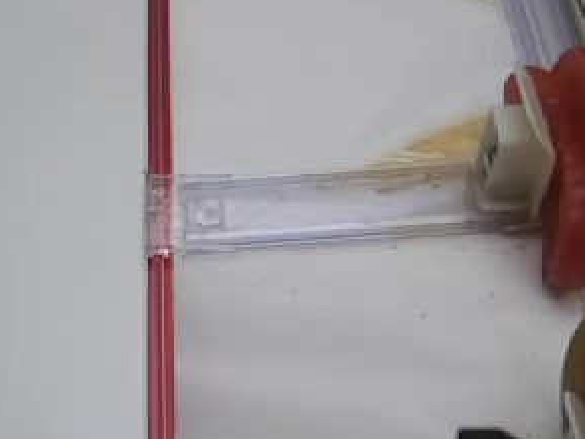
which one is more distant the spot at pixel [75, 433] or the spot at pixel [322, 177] the spot at pixel [322, 177]
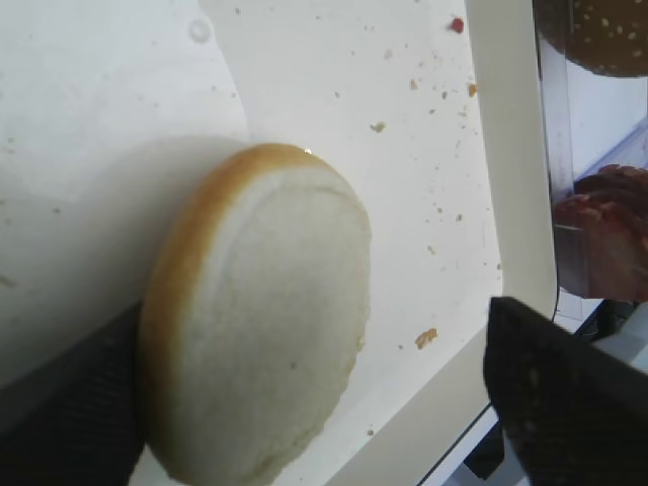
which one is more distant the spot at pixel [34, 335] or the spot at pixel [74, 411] the spot at pixel [34, 335]
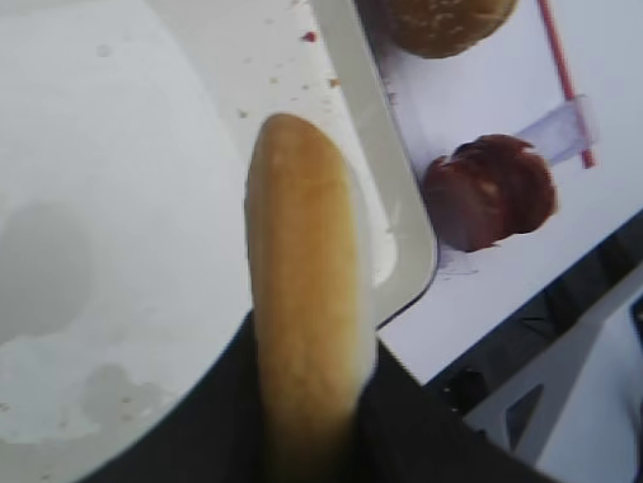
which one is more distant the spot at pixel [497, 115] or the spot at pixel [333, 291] the spot at pixel [497, 115]
